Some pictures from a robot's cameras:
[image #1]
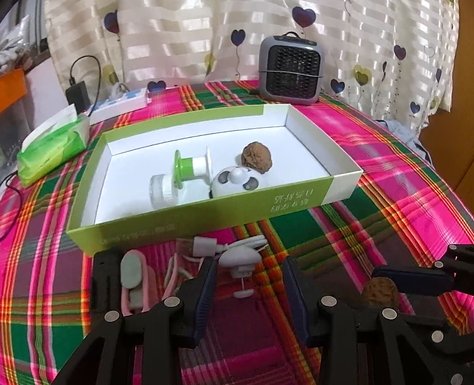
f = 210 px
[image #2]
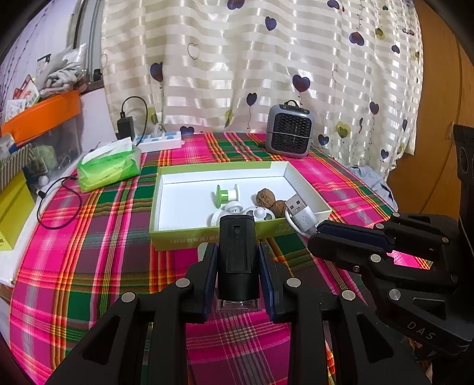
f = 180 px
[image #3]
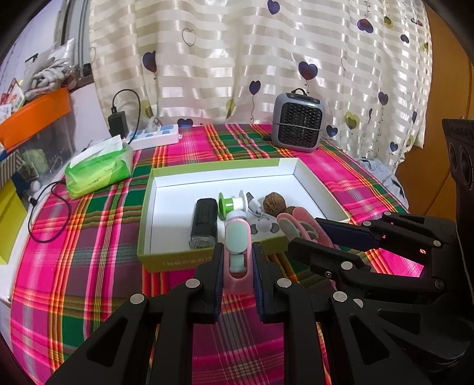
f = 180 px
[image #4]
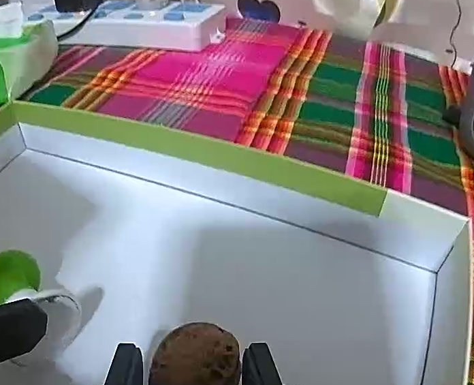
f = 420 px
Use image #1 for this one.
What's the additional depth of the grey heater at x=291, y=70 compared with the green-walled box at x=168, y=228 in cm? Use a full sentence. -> Compared with the green-walled box at x=168, y=228, the grey heater at x=291, y=70 is farther from the lens by 17.9 centimetres.
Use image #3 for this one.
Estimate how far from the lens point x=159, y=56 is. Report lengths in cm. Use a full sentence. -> In camera coordinates, point x=159, y=56 has a depth of 30.4 centimetres.
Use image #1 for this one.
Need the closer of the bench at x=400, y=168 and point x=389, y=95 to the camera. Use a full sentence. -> In the depth comparison of the bench at x=400, y=168 and point x=389, y=95, the closer one is the bench at x=400, y=168.
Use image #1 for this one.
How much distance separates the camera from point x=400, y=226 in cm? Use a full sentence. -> Looking through the camera, point x=400, y=226 is about 15.4 centimetres away.
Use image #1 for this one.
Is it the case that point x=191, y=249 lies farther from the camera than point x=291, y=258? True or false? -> True
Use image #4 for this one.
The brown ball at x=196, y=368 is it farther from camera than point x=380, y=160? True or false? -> False
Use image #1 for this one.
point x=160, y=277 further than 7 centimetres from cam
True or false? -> True
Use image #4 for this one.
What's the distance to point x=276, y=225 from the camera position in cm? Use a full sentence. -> The camera's distance to point x=276, y=225 comes out to 18.9 centimetres.
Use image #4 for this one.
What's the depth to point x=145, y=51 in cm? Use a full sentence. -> Point x=145, y=51 lies at roughly 35.4 centimetres from the camera.
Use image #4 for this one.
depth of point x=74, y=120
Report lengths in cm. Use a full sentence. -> The depth of point x=74, y=120 is 20.2 centimetres.
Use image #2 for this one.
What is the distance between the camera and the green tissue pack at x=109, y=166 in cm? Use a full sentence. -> Measured from the camera, the green tissue pack at x=109, y=166 is 28.6 centimetres away.
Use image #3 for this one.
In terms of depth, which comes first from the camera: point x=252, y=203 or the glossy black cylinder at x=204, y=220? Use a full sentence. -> Of the glossy black cylinder at x=204, y=220 and point x=252, y=203, the one nearer the lens is the glossy black cylinder at x=204, y=220.
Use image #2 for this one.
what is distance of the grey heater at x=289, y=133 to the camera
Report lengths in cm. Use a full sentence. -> The grey heater at x=289, y=133 lies at roughly 41.2 centimetres from the camera.
